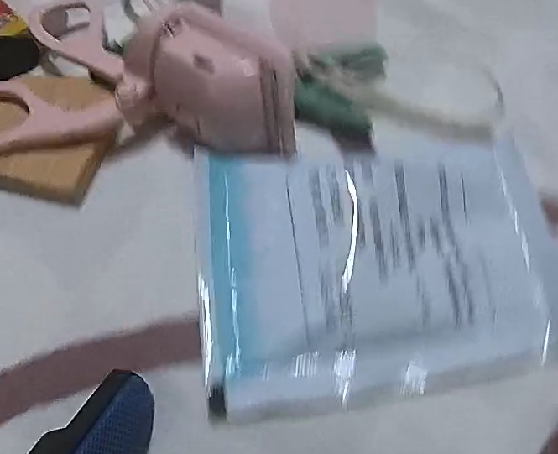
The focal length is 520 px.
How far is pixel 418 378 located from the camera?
12.0cm

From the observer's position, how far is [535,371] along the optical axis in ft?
0.398

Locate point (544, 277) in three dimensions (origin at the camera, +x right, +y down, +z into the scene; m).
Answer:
(0.074, 0.014, 0.132)

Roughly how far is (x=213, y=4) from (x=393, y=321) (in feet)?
0.429

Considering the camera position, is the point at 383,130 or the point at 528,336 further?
the point at 383,130

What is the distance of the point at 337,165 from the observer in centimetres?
13.6

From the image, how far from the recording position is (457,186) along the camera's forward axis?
0.139 metres

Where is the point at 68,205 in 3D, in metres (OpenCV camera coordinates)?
(-0.061, -0.006, 0.141)

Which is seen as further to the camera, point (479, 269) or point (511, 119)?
point (511, 119)

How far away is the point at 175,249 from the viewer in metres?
0.136

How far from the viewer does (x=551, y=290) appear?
0.130 metres

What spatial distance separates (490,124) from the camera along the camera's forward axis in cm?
15.4

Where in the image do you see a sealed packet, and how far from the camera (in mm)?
[371,270], 127 mm

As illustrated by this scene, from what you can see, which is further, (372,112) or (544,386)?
(372,112)

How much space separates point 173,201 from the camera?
0.143 meters

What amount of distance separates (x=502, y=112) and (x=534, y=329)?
7.2 cm

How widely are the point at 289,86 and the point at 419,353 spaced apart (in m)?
0.073

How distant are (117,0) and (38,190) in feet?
0.285
